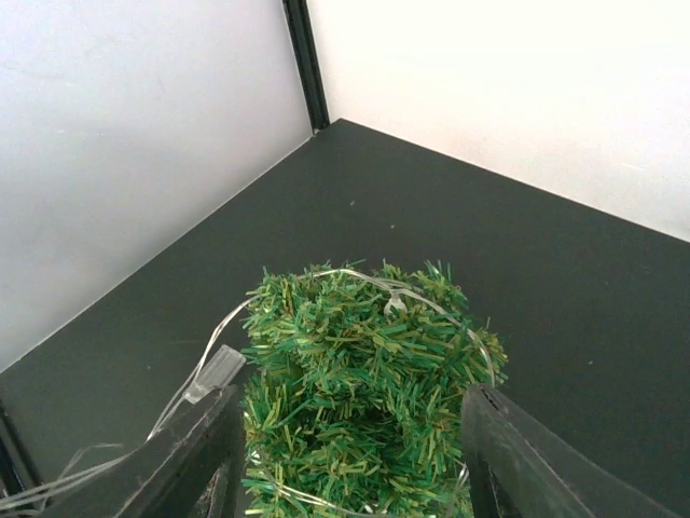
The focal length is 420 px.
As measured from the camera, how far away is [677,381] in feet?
1.400

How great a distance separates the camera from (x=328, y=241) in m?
0.633

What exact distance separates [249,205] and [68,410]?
38.8 cm

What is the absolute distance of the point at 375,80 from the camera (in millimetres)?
718

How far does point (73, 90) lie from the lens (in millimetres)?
535

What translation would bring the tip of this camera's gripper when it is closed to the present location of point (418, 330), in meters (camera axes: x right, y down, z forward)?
(0.038, 0.003, 0.124)

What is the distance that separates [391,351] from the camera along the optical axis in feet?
0.685

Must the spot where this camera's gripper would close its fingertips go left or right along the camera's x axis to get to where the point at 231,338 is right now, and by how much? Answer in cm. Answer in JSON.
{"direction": "left", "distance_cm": 14.5}

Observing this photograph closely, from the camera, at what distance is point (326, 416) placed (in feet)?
0.786

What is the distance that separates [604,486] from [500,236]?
1.862 ft

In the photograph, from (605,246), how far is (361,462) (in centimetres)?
49.0

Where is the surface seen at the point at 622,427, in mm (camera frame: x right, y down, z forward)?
(276, 164, 408)

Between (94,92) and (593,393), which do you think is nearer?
(593,393)

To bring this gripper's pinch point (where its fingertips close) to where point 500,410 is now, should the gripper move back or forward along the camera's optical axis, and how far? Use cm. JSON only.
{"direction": "back", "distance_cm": 1.9}

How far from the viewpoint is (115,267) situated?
0.688 metres

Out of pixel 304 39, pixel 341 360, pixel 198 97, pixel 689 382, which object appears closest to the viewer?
pixel 341 360

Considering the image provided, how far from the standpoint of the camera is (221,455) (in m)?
0.081

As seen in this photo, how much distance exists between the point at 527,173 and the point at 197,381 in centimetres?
54.7

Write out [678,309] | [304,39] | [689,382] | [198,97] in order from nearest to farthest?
[689,382] < [678,309] < [198,97] < [304,39]

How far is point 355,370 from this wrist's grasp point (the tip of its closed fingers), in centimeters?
11.8

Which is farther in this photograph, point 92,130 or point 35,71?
point 92,130

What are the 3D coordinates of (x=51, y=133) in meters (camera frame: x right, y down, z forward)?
(-0.373, -0.164, 0.538)

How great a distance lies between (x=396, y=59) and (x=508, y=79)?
186 mm

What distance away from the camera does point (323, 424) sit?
0.764 ft

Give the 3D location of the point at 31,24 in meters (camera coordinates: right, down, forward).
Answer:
(-0.354, -0.270, 0.479)

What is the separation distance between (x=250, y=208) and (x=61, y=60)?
0.317 m

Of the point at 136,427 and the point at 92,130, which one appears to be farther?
the point at 92,130
